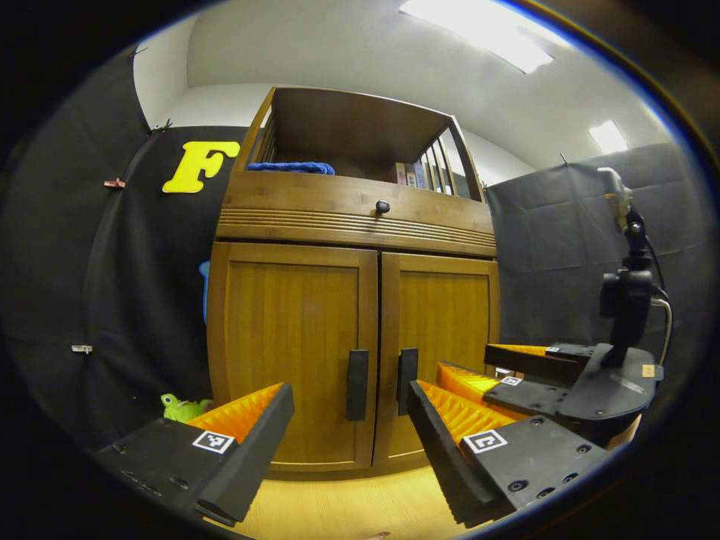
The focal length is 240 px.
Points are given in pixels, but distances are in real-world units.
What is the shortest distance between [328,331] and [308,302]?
6.2 centimetres

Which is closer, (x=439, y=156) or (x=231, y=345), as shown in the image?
(x=231, y=345)

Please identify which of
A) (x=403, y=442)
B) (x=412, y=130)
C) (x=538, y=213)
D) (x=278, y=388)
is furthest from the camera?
(x=538, y=213)

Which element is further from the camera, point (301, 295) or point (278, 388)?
point (301, 295)

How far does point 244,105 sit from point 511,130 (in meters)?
2.584

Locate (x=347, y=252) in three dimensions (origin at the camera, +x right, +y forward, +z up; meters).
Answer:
(-0.020, 0.396, 0.033)

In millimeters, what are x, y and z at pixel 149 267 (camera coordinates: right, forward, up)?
(-758, 621, 15)

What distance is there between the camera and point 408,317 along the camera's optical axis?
0.409 meters

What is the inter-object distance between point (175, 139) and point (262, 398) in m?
1.274

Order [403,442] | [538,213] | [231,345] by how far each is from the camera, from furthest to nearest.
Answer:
[538,213] → [403,442] → [231,345]

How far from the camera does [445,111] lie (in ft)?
5.800

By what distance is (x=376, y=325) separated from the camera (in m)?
0.390

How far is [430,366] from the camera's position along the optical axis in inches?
15.95

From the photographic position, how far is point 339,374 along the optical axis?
0.360 m

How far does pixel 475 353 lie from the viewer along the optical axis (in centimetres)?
43.6

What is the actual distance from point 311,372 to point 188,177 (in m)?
0.956

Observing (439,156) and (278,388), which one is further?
(439,156)

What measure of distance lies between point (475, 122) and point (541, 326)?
2.270 m

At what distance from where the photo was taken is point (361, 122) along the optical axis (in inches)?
27.36

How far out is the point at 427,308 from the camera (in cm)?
42.3

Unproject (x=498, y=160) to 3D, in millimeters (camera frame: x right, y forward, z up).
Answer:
(1512, 2032, 1349)

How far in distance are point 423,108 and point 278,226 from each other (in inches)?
26.98

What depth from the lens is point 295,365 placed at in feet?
1.129
